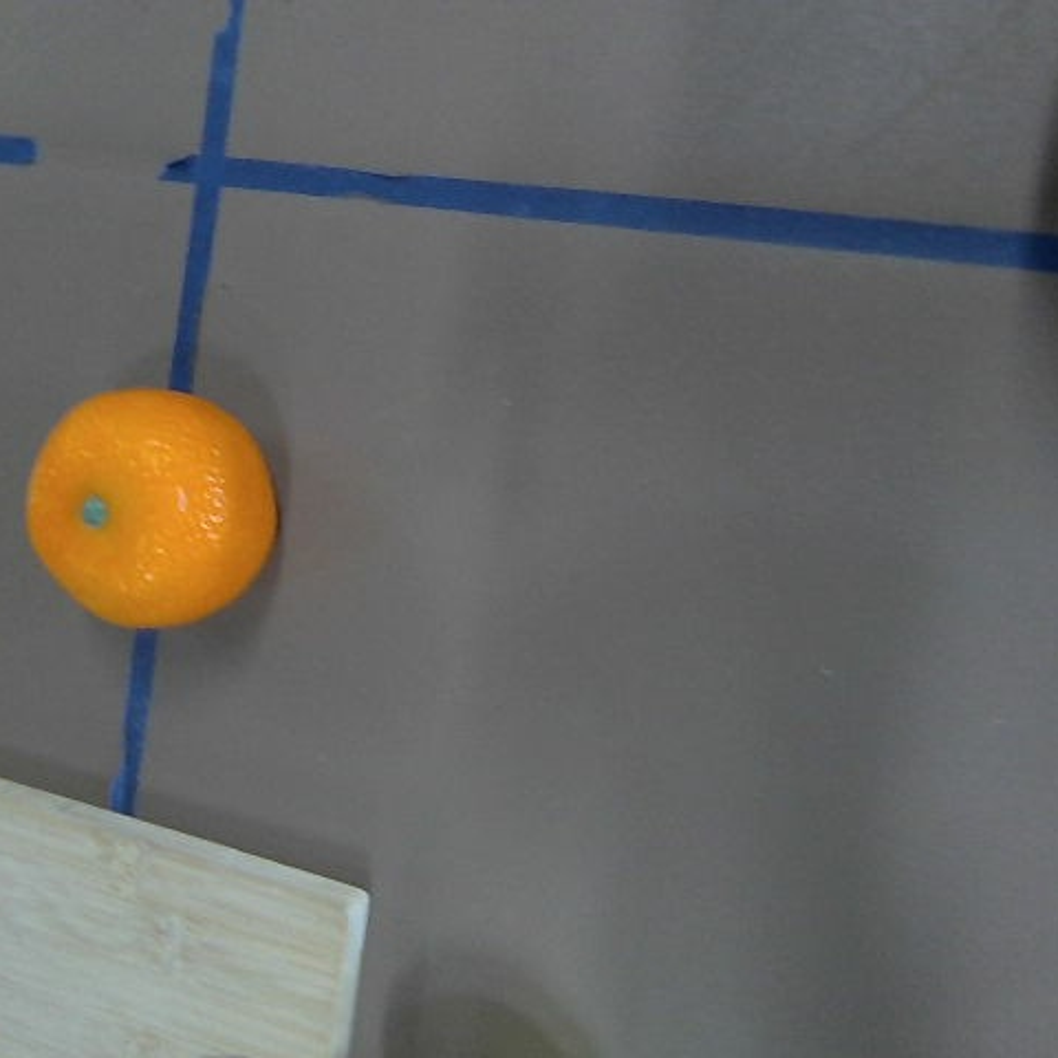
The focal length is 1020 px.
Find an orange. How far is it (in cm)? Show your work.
Location: (150, 501)
Opposite edges: (27, 509), (274, 509)
Apparent span = 274 - 27 = 247 px
True span: about 7.4 cm
Depth = focal length * true span / apparent span = 1020 * 7.4 / 247 = 30.6 cm
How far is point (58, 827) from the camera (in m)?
0.36
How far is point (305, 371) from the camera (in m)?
0.34
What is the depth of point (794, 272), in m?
0.30
